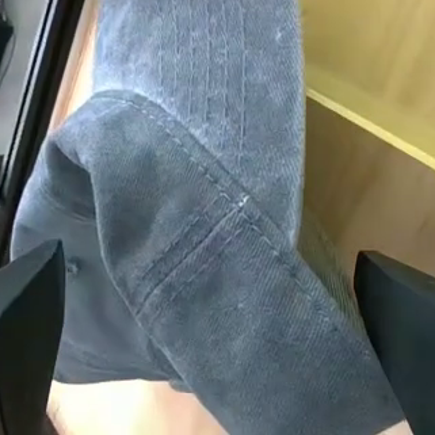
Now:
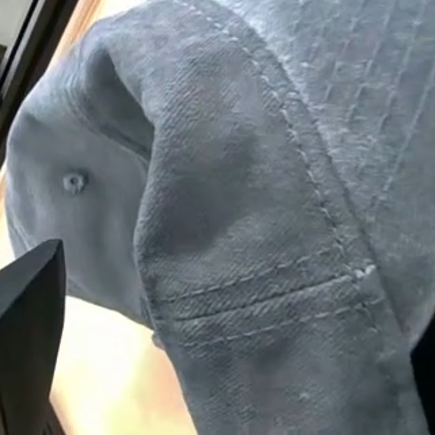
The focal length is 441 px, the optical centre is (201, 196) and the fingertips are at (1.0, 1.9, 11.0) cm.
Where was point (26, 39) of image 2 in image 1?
[17, 146]
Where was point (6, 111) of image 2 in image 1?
[8, 207]
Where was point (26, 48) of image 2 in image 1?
[18, 153]
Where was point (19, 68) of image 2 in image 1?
[14, 170]
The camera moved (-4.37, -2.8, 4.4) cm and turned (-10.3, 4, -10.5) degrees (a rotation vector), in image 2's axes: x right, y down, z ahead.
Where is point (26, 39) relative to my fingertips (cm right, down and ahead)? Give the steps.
Same point in image 1: (17, 146)
Lens distortion: small
Without the rotation = (17, 146) rotated by (10.3, -4, 10.5) degrees = (-9, 21)
Shift in x = -9 - 26 = -35 px
Pixels from centre = -9 - 201 = -210 px
Depth = (focal length × move right - pixels from centre × move ahead) / shift = (441 × (-4.37) - (-210) × 4.4) / (-35) = (-1927.17 - (-924)) / (-35) = -1003.17 / (-35) = 28.7 cm
Right of the camera = (x - centre x) × depth / focal length = (26 - 201) × 28.7 / 441 = -11.4 cm
Down from the camera = (y - centre y) × depth / focal length = (39 - 196) × 28.7 / 441 = -10.2 cm
Offset = (right, down, depth) - fingertips = (-11.4, -10.2, 28.7) - (1.0, 1.9, 11.0) = (-12.4, -12.1, 17.7) cm
Between the fingers? no
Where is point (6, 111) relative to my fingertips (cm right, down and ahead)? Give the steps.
Same point in image 1: (8, 207)
Lens distortion: small
Without the rotation = (8, 207) rotated by (10.3, -4, 10.5) degrees = (-25, 86)
Shift in x = -25 - 6 = -31 px
Pixels from centre = -25 - 201 = -226 px
Depth = (focal length × move right - pixels from centre × move ahead) / shift = (441 × (-4.37) - (-226) × 4.4) / (-31) = (-1927.17 - (-994.4)) / (-31) = -932.77 / (-31) = 30.1 cm
Right of the camera = (x - centre x) × depth / focal length = (6 - 201) × 30.1 / 441 = -13.3 cm
Down from the camera = (y - centre y) × depth / focal length = (111 - 196) × 30.1 / 441 = -5.8 cm
Offset = (right, down, depth) - fingertips = (-13.3, -5.8, 30.1) - (1.0, 1.9, 11.0) = (-14.3, -7.7, 19.1) cm
Between the fingers? no
